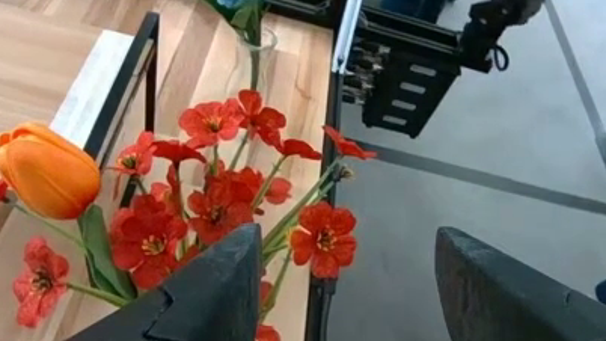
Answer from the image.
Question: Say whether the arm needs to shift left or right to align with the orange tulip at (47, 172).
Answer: Left, judging by the image.

